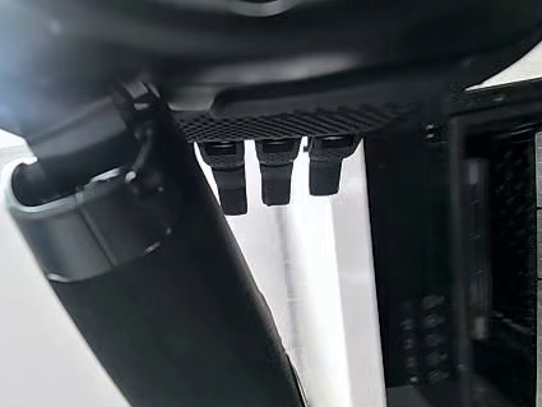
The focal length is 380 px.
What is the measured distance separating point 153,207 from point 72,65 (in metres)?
0.02

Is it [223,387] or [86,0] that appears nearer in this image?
[86,0]

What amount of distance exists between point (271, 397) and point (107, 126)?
2.42 inches

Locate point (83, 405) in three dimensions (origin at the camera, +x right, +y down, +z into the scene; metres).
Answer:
(-0.350, 0.378, 0.656)

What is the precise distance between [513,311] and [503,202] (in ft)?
0.45

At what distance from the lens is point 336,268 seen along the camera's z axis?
0.41 m

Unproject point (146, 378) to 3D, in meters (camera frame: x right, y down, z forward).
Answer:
(-0.023, 0.033, 0.068)

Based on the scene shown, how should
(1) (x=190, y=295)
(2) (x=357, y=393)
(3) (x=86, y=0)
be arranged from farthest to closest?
(2) (x=357, y=393) > (1) (x=190, y=295) > (3) (x=86, y=0)

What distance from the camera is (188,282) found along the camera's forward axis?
2.58 inches

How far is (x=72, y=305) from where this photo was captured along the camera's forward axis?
0.209 ft

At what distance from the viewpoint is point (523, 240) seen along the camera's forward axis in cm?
47.2

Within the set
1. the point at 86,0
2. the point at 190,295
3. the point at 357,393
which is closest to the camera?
the point at 86,0

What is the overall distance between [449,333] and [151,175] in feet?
1.62

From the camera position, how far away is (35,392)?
64.3cm

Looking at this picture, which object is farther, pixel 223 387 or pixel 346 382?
pixel 346 382

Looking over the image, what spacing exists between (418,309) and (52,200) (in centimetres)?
46.9

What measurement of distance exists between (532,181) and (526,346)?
0.663 ft

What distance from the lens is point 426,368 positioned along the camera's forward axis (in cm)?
47.1

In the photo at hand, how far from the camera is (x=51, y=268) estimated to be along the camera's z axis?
0.06 metres

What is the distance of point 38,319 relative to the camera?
64.1cm

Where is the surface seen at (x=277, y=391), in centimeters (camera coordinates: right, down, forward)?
(0.2, 4.0, 7.9)

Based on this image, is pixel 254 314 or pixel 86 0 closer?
pixel 86 0

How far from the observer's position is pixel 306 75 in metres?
0.06
